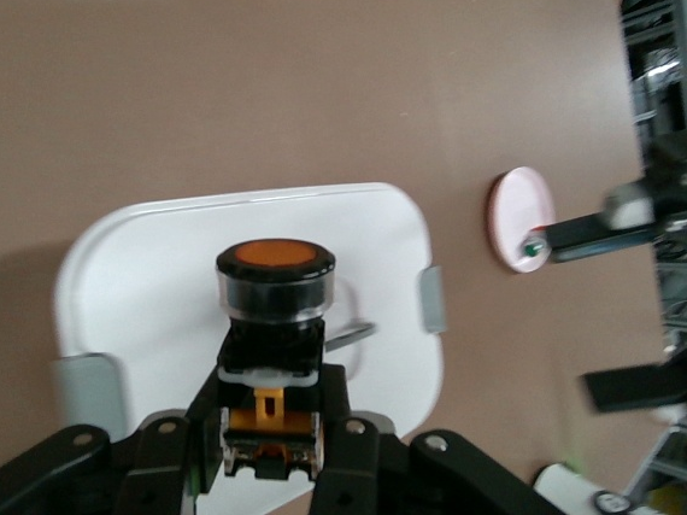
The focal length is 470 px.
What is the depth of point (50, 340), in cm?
39.8
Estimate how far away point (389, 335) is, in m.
0.418
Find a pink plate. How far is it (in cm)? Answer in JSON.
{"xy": [520, 200], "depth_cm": 81.1}
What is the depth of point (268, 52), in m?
0.539
